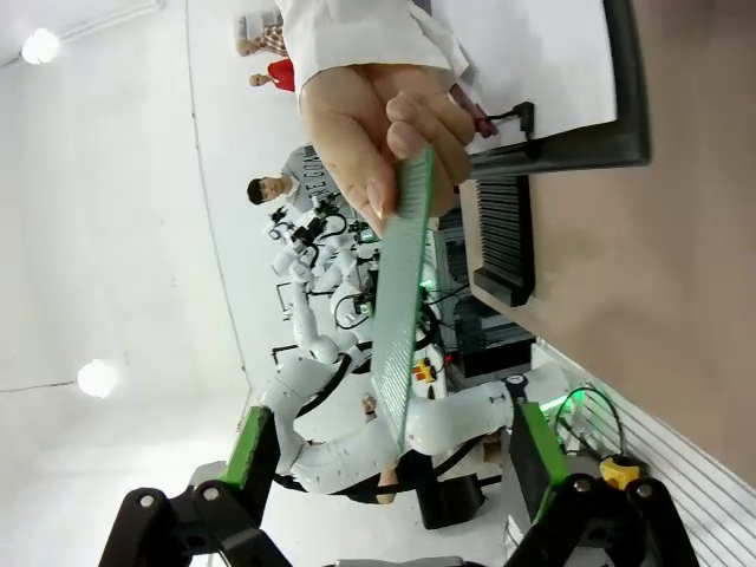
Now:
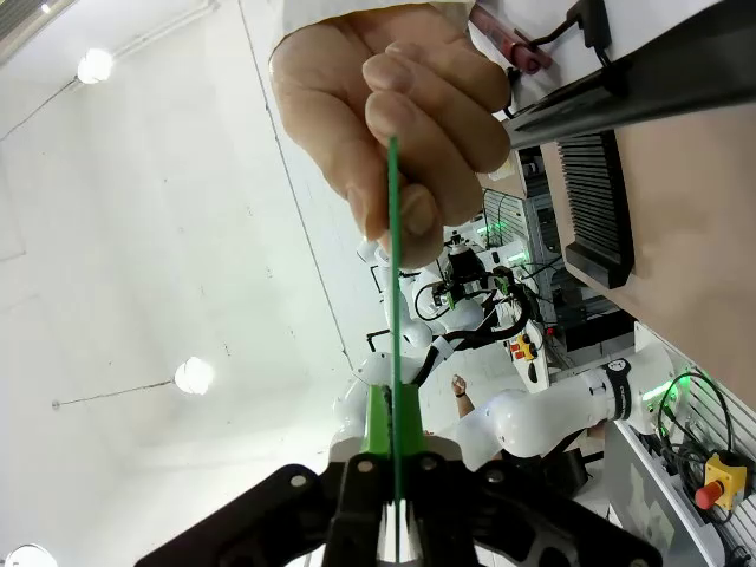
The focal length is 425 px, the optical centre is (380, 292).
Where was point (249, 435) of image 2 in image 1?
[147, 445]
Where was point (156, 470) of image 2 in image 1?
[54, 475]
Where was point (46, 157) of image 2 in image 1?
out of view
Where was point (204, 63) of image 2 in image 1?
[141, 62]
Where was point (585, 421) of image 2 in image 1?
[486, 426]
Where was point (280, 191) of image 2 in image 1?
[195, 201]
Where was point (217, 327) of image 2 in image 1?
[120, 333]
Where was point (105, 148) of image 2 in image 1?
[32, 135]
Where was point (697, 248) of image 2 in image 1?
[590, 274]
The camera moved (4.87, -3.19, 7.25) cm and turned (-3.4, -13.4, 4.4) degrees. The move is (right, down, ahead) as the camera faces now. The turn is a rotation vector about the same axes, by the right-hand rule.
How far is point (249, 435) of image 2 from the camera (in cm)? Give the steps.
Same point in image 1: (147, 445)
Lens distortion: too large to triangulate
Depth by eye ≈ 471.8 cm
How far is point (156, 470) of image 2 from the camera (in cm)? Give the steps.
Same point in image 1: (54, 475)
Lens distortion: too large to triangulate
Depth by eye ≈ 425.3 cm
